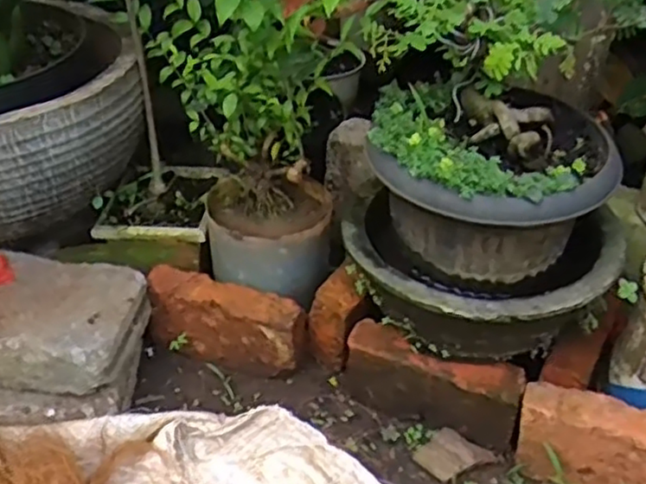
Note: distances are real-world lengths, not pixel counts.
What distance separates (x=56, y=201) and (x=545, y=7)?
56.0 centimetres

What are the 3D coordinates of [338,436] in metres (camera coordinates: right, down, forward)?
(0.017, 0.217, 0.769)

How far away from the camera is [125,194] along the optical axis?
0.903 meters

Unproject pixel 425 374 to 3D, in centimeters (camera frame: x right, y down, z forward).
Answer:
(10.8, 14.0, 72.6)

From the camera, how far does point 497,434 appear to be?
2.419ft

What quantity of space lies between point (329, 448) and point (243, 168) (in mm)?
348

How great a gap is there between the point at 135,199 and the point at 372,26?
0.405m

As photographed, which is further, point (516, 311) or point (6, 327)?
point (6, 327)

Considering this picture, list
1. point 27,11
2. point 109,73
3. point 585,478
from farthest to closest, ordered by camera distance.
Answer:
point 27,11 > point 109,73 > point 585,478

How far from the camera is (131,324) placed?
763mm

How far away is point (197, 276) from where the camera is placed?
0.830 m

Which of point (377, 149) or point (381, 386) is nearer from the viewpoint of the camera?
point (377, 149)

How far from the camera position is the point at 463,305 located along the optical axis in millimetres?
631

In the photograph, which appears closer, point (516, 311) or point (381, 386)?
point (516, 311)

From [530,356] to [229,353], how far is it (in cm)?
35.0

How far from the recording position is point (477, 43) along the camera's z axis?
2.054 feet

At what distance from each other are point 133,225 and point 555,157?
0.526 metres

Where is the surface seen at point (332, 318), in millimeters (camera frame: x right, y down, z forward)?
(11, 88, 789)

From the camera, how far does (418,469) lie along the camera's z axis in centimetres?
74.8

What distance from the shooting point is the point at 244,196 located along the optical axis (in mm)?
851

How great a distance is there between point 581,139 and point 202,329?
0.473 m

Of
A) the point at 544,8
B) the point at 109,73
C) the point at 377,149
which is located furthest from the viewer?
the point at 109,73

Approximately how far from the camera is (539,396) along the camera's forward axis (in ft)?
2.271
